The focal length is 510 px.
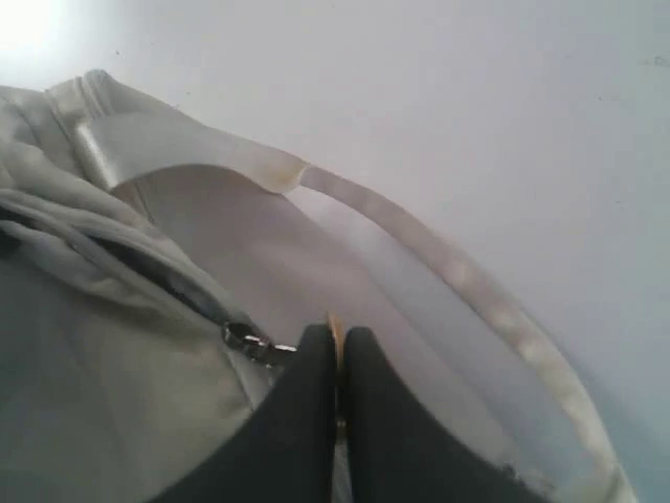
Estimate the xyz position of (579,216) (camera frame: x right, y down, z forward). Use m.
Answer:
(0.139, -0.007, 0.294)

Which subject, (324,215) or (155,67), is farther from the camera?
(155,67)

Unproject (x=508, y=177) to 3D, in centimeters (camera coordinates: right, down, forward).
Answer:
(10.5, -3.1, 31.1)

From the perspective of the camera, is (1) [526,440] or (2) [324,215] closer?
(1) [526,440]

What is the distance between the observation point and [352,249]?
0.325 metres

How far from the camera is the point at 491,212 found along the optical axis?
12.11 inches

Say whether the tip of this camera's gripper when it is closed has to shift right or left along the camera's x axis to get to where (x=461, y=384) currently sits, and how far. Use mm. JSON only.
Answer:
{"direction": "right", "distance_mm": 68}

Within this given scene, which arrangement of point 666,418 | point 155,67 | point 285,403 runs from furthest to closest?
point 155,67
point 666,418
point 285,403

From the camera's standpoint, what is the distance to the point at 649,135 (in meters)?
0.296

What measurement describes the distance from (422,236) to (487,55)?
5.06 inches

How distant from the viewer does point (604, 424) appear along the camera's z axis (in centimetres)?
26.2

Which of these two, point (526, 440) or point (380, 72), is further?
point (380, 72)

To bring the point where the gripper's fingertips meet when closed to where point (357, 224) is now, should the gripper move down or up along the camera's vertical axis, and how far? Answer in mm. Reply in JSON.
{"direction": "up", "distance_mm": 36}

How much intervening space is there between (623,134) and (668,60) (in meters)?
0.054

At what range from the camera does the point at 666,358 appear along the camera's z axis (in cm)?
26.3

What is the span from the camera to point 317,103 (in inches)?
14.31

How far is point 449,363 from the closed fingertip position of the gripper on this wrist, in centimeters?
18.7

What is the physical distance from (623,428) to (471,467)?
242 millimetres

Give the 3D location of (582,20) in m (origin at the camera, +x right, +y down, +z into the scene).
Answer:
(0.156, -0.131, 0.327)

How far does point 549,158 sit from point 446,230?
7.3cm

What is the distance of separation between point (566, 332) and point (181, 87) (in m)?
0.319

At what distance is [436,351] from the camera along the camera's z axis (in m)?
0.295

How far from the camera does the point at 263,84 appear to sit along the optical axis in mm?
382

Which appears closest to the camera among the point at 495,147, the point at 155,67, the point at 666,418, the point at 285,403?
the point at 285,403

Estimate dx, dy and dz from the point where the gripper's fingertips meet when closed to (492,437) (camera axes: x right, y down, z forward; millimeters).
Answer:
(81, 74, 150)

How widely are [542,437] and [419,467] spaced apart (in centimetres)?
23.7

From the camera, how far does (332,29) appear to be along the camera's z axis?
1.240 feet
